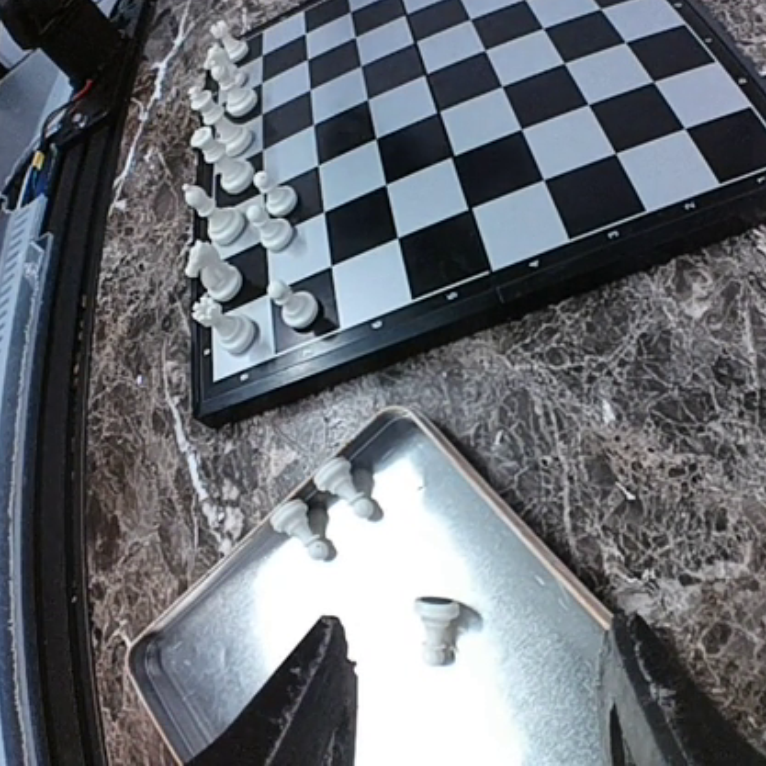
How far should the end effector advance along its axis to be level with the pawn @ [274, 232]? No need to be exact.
approx. 0.20 m
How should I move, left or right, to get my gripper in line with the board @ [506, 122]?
right
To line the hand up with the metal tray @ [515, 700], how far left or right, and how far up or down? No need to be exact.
right: 0.01 m / down: 0.10 m
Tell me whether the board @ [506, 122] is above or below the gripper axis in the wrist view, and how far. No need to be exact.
up: 0.05 m
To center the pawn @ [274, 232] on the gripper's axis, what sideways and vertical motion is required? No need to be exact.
left: 0.09 m / up: 0.01 m
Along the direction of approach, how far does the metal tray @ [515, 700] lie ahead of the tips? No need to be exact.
approx. 0.05 m
